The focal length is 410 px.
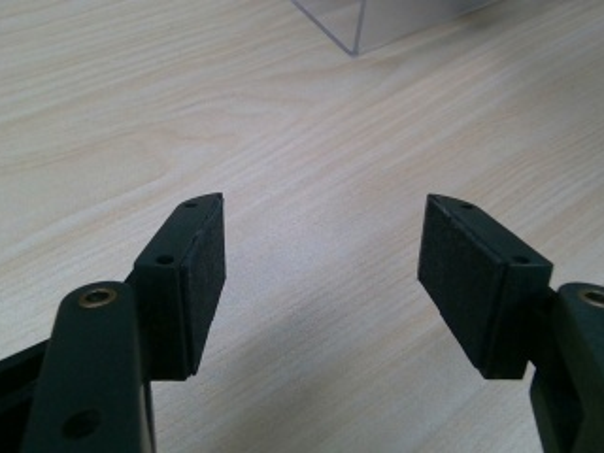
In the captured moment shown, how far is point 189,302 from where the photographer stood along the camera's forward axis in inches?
2.99

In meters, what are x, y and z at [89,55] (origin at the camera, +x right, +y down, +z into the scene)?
(-0.102, -0.082, 0.195)

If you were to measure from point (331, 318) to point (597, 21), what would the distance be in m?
0.24

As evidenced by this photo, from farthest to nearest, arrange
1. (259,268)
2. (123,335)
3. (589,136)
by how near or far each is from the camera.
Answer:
(589,136) → (259,268) → (123,335)

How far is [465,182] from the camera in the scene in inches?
6.58

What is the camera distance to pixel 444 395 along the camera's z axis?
12.4 cm

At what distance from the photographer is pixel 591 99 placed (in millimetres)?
198

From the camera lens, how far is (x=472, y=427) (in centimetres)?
11.9

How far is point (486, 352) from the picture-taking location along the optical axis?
0.08 m

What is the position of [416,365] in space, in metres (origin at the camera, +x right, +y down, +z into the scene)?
(0.036, 0.043, 0.128)

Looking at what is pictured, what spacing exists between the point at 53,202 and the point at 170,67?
8.5cm

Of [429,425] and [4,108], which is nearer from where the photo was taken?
[429,425]

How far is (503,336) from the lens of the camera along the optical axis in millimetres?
78

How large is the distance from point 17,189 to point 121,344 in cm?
12.7

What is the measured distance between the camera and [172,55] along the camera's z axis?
0.648ft

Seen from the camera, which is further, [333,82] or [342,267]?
[333,82]
